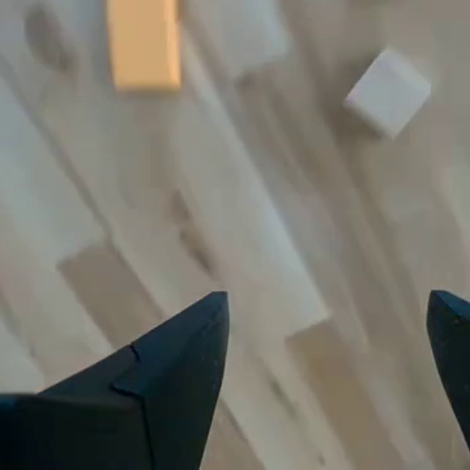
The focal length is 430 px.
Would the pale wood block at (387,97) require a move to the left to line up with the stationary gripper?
Yes
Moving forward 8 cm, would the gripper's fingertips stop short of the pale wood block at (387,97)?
Yes
